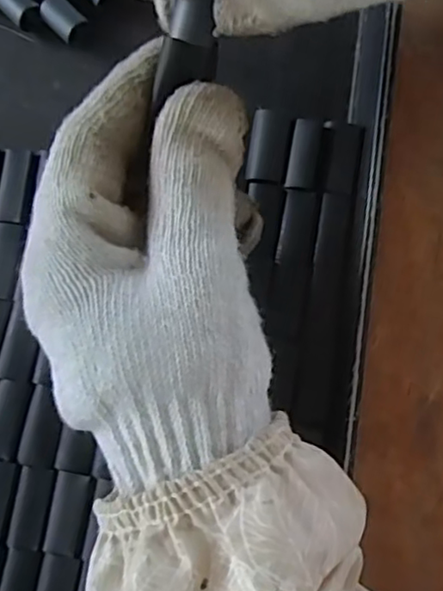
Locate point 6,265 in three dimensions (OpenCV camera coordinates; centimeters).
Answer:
(-8.9, -1.2, 26.6)

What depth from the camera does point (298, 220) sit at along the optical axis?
263mm

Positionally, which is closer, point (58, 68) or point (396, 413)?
point (396, 413)

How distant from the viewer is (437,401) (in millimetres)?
265

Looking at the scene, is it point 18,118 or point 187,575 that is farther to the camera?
point 18,118

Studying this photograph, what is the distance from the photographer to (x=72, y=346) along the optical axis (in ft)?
0.577

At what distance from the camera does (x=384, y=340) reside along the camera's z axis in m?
0.270

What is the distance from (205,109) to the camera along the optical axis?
0.617 ft

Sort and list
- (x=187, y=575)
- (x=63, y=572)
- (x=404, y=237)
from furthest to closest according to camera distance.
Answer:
(x=404, y=237), (x=63, y=572), (x=187, y=575)

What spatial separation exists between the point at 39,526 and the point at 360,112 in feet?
0.716

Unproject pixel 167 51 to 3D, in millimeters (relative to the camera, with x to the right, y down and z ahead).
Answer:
(-16, -72, 188)

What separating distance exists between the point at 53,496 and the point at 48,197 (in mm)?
131

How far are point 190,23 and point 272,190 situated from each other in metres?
0.092

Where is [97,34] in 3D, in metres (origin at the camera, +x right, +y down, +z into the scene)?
(-0.056, -0.119, 0.292)

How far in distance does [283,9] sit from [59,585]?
0.221 meters

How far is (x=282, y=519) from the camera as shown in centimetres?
16.0

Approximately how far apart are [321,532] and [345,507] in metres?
0.026

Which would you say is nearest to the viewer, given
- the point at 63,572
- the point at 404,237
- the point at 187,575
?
the point at 187,575

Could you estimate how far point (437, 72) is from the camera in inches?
11.03

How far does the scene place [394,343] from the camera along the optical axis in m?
0.270

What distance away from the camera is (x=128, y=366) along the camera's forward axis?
0.169m

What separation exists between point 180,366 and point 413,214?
154 millimetres
